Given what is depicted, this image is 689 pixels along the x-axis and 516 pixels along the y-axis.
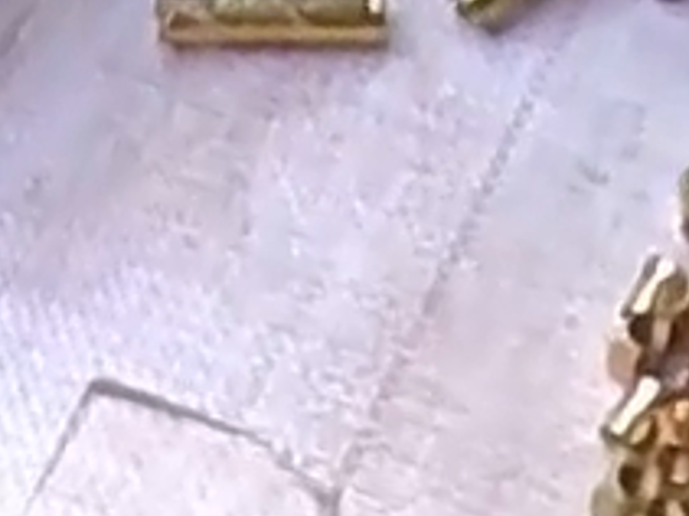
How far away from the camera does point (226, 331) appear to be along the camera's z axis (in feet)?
1.11

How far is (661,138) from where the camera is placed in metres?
0.37

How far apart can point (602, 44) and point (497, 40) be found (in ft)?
0.06

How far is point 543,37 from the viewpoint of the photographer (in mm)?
376

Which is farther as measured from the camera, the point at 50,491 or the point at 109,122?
the point at 109,122

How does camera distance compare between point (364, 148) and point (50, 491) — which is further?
point (364, 148)

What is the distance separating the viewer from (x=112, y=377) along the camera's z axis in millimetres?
332

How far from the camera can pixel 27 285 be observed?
0.34 metres

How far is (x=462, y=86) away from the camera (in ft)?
1.21

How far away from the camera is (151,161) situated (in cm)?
35.4

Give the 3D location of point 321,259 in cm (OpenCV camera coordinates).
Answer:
(-0.4, 0.0, 34.8)

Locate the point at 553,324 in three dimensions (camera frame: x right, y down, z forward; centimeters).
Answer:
(3.4, 1.1, 34.7)

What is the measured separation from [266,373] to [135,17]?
0.07 m

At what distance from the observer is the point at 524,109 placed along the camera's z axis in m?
0.37

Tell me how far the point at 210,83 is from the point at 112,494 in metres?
0.08

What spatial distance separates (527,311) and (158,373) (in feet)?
0.20

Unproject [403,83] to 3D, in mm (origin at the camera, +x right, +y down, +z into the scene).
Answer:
(10, -30, 368)

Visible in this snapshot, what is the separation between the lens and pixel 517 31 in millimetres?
377

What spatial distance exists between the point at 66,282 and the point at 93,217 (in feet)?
0.04
